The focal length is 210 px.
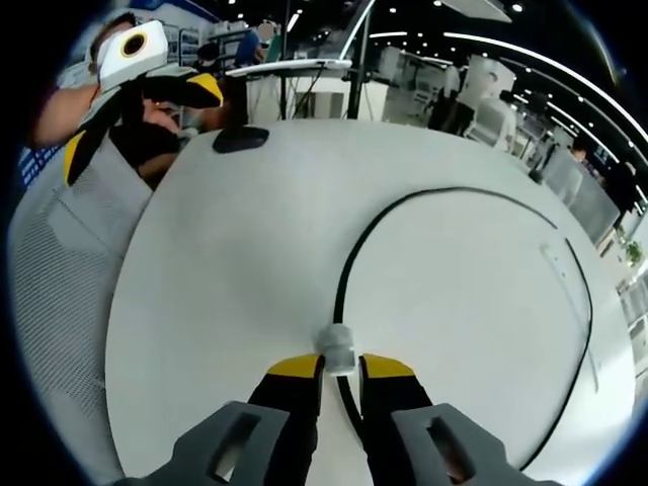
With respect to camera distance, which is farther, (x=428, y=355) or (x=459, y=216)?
(x=459, y=216)

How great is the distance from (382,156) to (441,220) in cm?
15.6

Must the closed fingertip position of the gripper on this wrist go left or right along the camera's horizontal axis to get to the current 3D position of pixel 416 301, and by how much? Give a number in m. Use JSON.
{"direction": "right", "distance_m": 0.061}

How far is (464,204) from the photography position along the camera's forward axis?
26.0cm

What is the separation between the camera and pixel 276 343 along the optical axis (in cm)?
12.8

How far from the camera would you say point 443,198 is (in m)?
0.26

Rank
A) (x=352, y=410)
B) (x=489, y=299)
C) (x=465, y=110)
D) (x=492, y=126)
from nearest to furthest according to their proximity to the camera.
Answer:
(x=352, y=410)
(x=489, y=299)
(x=492, y=126)
(x=465, y=110)

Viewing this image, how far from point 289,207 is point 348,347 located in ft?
0.50

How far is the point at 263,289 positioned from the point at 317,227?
78 millimetres

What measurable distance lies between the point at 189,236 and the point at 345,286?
157mm

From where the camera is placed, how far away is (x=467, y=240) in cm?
21.1

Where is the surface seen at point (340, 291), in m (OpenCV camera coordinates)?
(0.005, 0.028, 0.150)

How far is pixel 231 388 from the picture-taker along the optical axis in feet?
0.34

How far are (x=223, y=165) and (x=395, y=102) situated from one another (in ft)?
15.21

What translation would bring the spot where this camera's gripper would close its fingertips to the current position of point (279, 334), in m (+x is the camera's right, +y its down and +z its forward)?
(-0.040, -0.007, 0.006)

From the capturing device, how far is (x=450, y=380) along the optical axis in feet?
0.38

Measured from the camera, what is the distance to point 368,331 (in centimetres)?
13.9

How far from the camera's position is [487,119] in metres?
1.86

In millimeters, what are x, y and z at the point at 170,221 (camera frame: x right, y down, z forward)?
(-183, -34, 187)

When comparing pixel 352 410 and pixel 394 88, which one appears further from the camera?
pixel 394 88

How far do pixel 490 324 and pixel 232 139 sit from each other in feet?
1.36

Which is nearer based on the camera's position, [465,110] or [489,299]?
[489,299]

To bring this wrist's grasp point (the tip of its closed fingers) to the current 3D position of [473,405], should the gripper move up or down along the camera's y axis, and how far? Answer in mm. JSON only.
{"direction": "down", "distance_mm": 52}

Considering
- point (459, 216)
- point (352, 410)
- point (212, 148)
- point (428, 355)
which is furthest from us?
point (212, 148)

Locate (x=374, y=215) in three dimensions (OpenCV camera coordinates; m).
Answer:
(0.042, -0.038, 0.218)

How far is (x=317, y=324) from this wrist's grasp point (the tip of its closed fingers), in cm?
2.4

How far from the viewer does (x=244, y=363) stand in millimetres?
115
